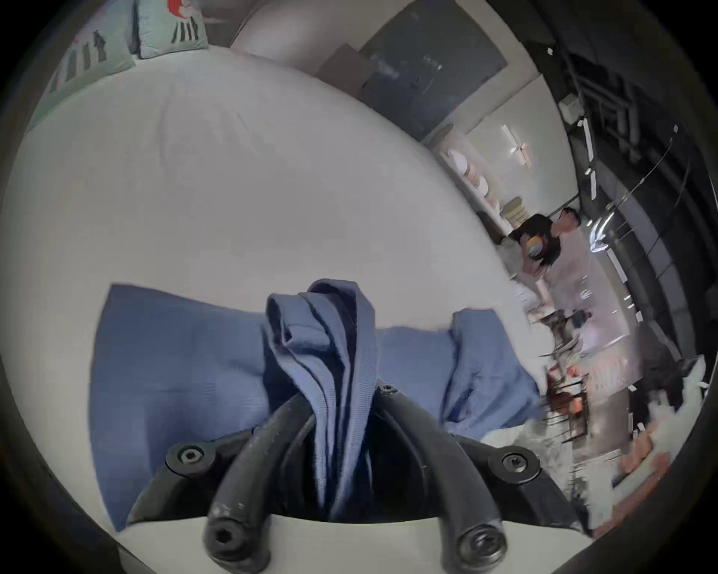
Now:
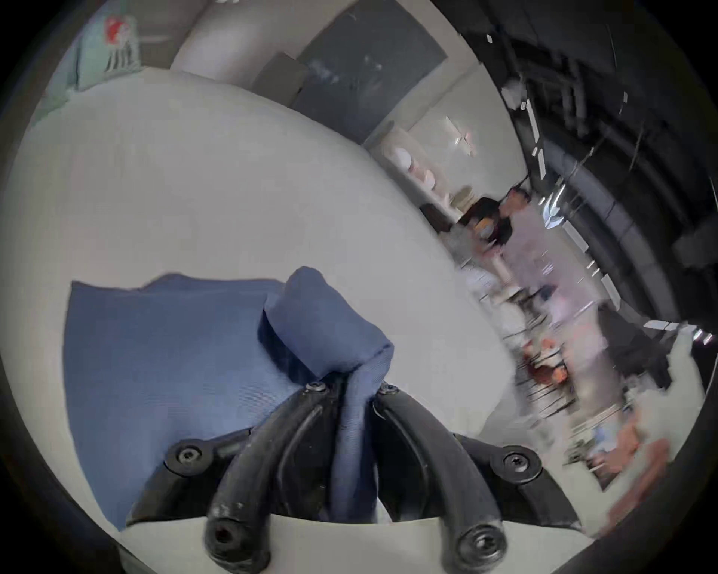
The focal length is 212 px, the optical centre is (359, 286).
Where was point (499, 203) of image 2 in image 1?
[551, 222]
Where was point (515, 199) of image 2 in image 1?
[566, 219]
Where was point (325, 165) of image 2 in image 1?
[411, 172]
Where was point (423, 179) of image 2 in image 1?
[477, 185]
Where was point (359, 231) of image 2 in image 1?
[449, 244]
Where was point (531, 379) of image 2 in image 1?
[548, 404]
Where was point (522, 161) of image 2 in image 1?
[574, 179]
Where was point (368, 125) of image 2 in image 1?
[428, 124]
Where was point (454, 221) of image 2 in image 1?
[506, 233]
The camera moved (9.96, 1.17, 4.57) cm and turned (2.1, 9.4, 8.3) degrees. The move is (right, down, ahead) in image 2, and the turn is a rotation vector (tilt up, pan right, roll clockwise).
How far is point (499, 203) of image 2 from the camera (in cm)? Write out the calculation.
Same point in image 1: (551, 222)
Lens distortion: too large to triangulate
Depth by eye ≈ 143.5 cm
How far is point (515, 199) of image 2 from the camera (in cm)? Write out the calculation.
Same point in image 1: (566, 219)
Lens distortion: too large to triangulate
Depth by eye ≈ 131.9 cm
